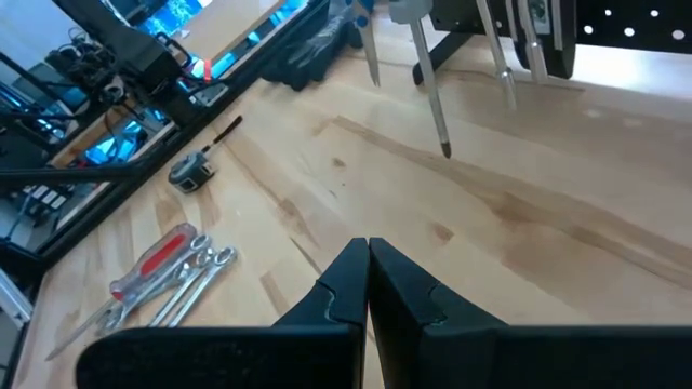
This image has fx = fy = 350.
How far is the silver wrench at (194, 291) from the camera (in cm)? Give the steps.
True span ≈ 8.4 cm
Opposite edges: (174, 315), (233, 248)
Span in pixels = sqrt((233 - 174)^2 + (315 - 248)^2) = 89 px
Depth = focal length * true span / span in pixels = 350 * 8.4 / 89 = 33.0 cm
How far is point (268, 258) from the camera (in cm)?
32.0
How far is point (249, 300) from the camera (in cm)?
29.9
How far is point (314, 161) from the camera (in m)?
0.379
